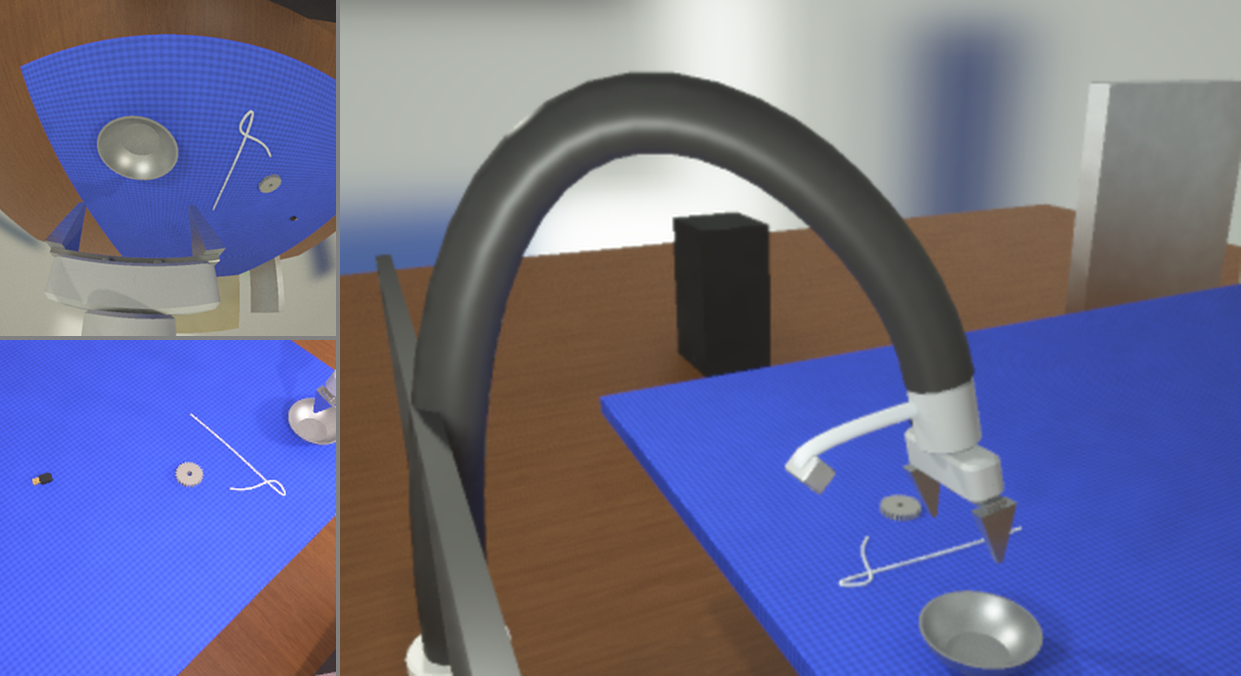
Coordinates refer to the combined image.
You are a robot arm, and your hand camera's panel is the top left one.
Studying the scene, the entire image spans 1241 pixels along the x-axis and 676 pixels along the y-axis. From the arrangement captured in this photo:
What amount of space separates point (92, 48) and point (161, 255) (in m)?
0.79

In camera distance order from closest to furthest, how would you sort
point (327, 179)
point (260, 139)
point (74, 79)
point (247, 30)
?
point (74, 79)
point (260, 139)
point (327, 179)
point (247, 30)

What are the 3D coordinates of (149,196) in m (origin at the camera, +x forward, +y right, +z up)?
(0.350, -0.038, -0.061)

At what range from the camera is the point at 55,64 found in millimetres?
152

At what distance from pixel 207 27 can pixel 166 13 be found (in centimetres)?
19.7

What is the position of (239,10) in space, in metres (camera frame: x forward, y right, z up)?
(0.475, 0.366, 0.721)

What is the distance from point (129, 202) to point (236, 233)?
36.2 centimetres

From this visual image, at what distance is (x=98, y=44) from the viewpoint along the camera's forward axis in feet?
0.47

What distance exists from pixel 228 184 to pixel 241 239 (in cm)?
34.9

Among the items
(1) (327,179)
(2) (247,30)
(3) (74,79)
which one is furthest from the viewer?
(2) (247,30)

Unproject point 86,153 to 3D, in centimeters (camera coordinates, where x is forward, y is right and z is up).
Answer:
(26.8, -14.4, 2.6)

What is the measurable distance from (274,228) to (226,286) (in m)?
1.14

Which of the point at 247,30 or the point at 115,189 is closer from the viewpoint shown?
the point at 115,189

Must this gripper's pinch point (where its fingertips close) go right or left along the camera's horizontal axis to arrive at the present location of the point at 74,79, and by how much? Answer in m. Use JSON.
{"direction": "left", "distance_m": 0.091}

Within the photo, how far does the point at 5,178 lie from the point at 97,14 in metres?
2.35

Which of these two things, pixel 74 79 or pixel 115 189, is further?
pixel 115 189

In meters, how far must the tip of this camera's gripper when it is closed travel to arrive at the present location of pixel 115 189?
0.21

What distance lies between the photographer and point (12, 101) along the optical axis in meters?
0.78

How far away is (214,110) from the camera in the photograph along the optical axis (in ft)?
0.68

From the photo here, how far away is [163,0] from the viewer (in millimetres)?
472

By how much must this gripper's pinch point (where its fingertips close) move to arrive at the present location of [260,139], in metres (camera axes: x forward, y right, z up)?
(0.083, 0.175, 0.080)

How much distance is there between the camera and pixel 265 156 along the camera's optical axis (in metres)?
0.26

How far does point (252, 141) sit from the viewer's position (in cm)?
23.6

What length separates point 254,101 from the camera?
19.1cm

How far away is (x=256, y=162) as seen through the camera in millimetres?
267
